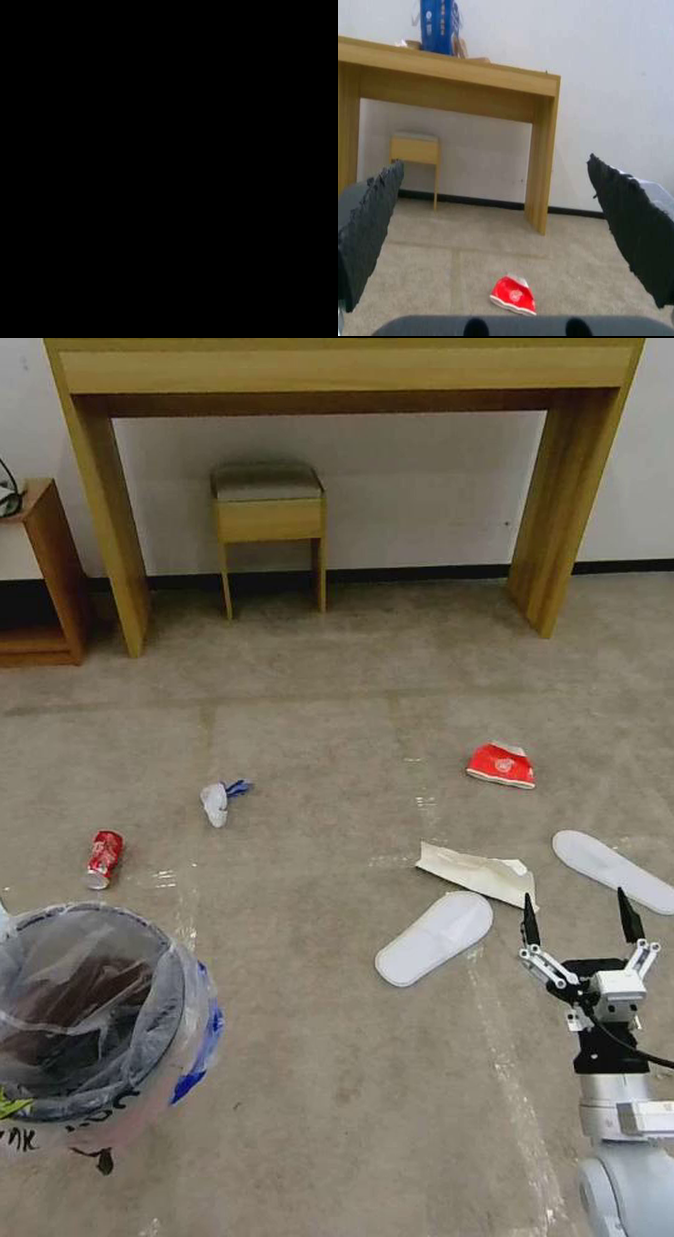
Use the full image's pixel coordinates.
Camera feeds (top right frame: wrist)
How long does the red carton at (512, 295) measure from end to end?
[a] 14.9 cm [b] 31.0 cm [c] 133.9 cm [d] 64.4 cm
a
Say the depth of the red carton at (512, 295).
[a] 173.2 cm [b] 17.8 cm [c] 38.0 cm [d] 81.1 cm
d
